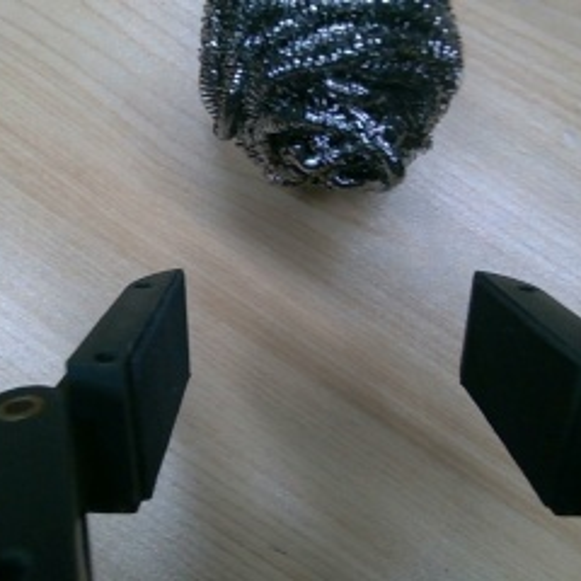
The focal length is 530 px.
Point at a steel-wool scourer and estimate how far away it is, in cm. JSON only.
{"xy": [332, 85], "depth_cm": 9.0}
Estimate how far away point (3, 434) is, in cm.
6.0
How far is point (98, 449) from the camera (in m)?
0.07
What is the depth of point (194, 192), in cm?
13.4
